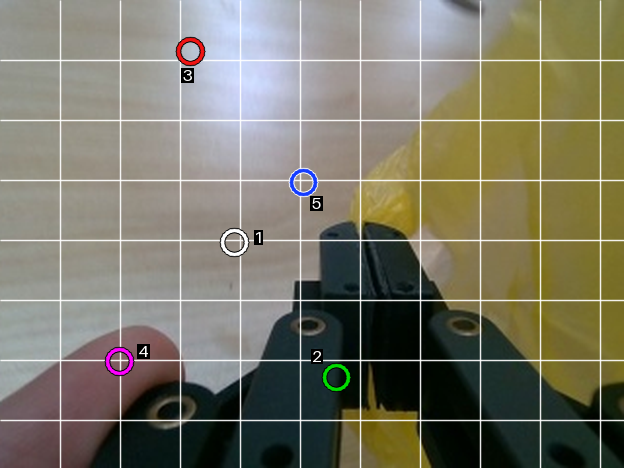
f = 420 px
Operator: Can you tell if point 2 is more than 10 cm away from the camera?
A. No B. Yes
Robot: A
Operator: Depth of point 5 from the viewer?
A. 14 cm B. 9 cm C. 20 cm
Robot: C
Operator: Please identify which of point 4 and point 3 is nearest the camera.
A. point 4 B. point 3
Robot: A
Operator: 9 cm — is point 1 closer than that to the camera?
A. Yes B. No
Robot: B
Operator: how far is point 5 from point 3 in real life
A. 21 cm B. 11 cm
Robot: B
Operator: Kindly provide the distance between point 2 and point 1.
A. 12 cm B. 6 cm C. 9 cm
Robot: A
